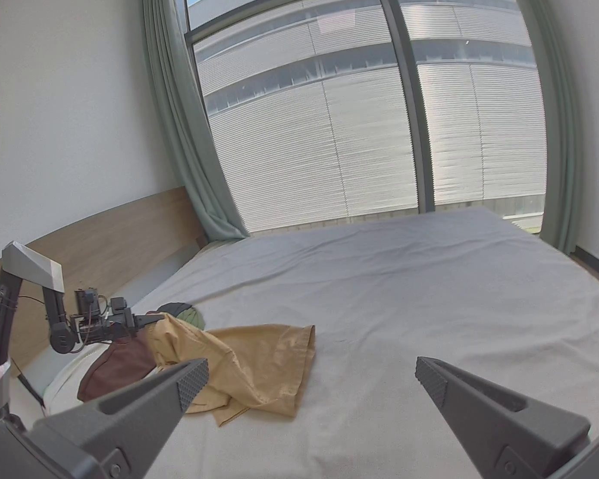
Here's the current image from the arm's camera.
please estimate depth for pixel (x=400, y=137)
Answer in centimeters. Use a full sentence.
The depth of pixel (x=400, y=137) is 127.9 cm.
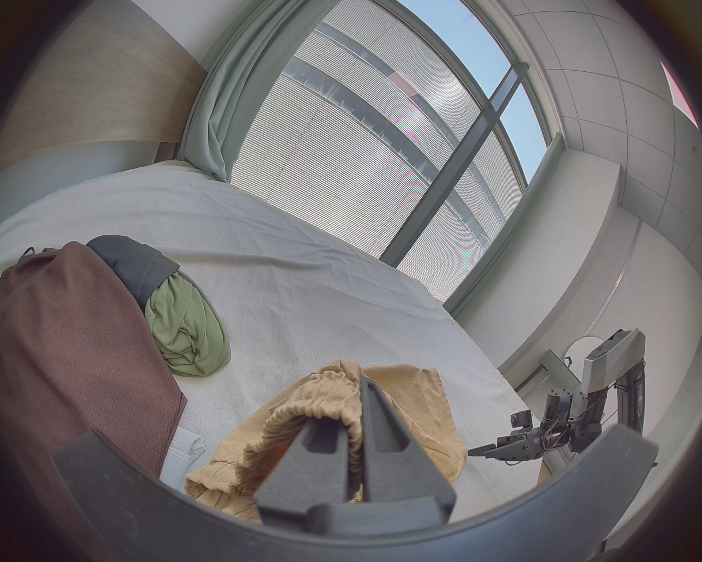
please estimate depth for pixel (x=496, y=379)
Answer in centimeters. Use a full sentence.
The depth of pixel (x=496, y=379) is 71.3 cm.
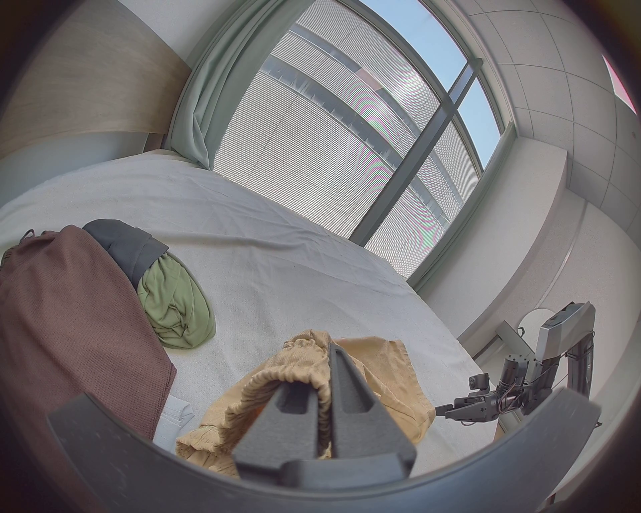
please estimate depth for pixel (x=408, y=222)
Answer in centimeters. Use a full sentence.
The depth of pixel (x=408, y=222) is 153.7 cm.
